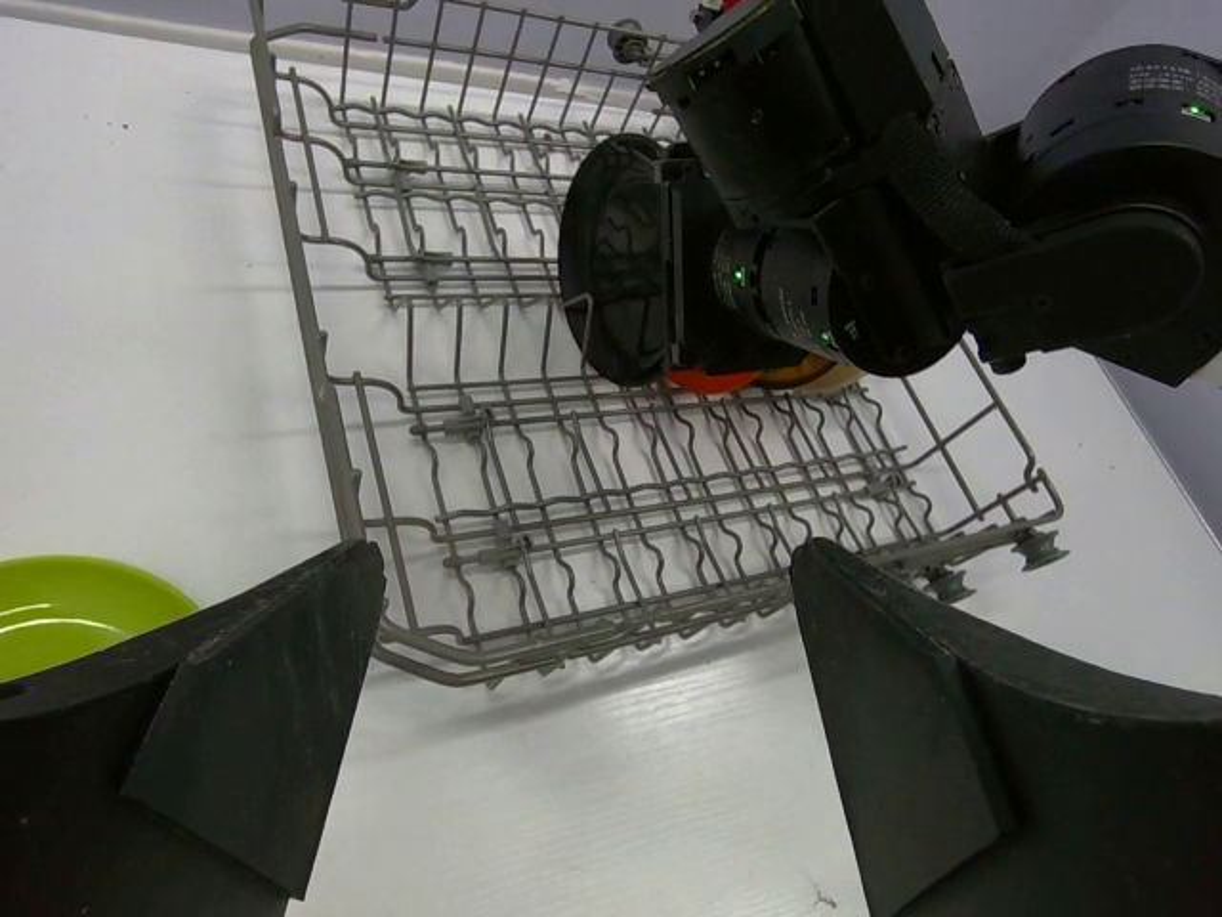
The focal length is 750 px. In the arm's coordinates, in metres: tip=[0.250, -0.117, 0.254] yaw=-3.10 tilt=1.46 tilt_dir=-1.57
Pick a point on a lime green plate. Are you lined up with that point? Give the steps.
Lime green plate: at (67, 602)
Going straight down, the gripper lands at: (423, 769)
Gap right in the picture ≈ -0.162 m
Gap up in the picture ≈ 0.057 m
Picture right, in the arm's axes = (cos(yaw), sin(yaw)) = (cos(-3.10), sin(-3.10)) = (-0.999, -0.042)
Picture up, in the arm's axes = (-sin(yaw), cos(yaw)) = (0.042, -0.999)
Move = gap right × picture right + gap up × picture up = -0.162 × (-0.999, -0.042) + 0.057 × (0.042, -0.999) = (0.164, -0.050) m
New position = tip + move = (0.250, -0.117) + (0.164, -0.050) = (0.414, -0.167) m
Length of the move = √(0.164² + (-0.050)²) = 0.171 m
Lined up (within 0.02 m)? 0.171 ≥ 0.02, so no
